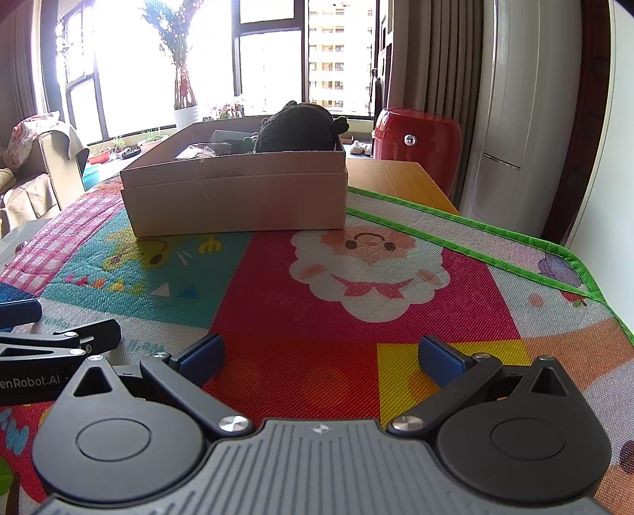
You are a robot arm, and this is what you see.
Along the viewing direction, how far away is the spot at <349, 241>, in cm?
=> Approx. 23.7 centimetres
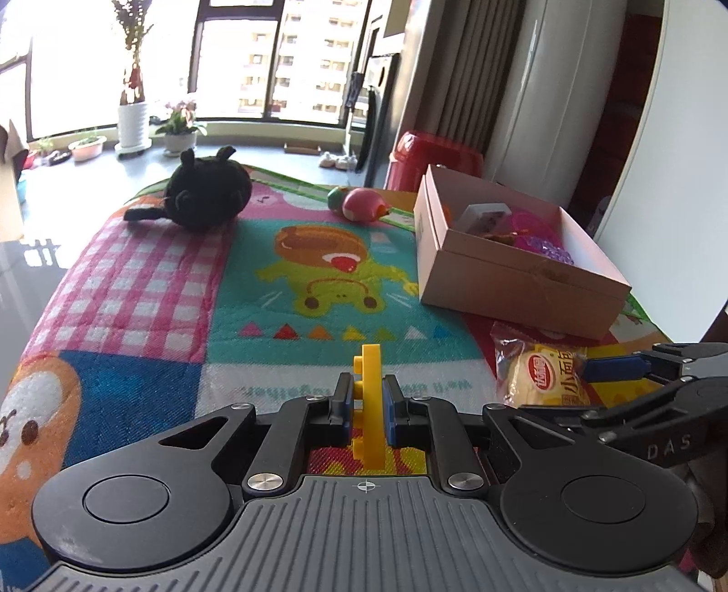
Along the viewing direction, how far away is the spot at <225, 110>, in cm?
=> Approx. 240.4 centimetres
